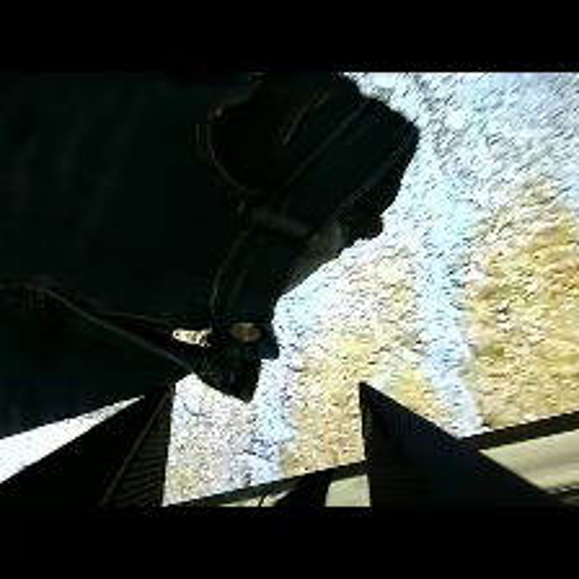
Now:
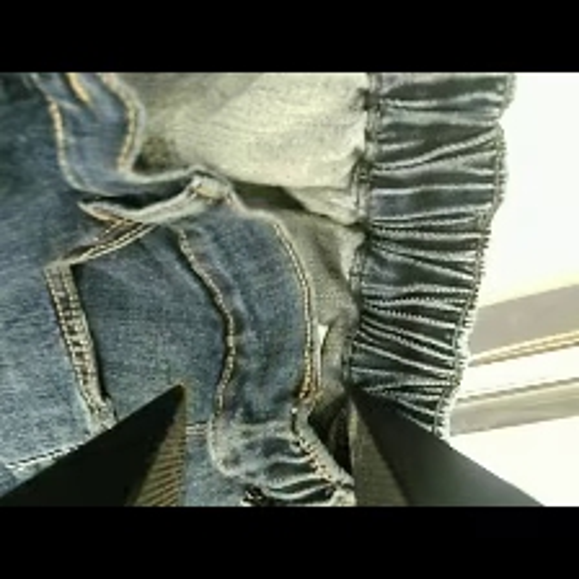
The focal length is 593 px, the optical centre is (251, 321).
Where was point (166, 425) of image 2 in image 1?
on the gripper
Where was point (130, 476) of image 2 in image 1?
on the gripper
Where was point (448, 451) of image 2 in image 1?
on the gripper
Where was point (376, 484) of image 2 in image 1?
on the gripper
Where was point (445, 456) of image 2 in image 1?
on the gripper
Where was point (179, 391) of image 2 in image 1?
on the gripper
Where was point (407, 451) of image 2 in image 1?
on the gripper
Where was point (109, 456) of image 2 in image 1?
on the gripper
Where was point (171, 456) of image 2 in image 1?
on the gripper
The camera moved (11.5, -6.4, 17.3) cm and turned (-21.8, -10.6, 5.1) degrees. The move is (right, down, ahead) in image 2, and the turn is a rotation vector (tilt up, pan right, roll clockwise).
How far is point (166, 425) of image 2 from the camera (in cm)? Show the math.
In image 1: it moves with the camera, so can't triangulate
Depth by eye ≈ 13.8 cm
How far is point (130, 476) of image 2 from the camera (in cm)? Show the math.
In image 1: it moves with the camera, so can't triangulate
Depth by eye ≈ 11.5 cm
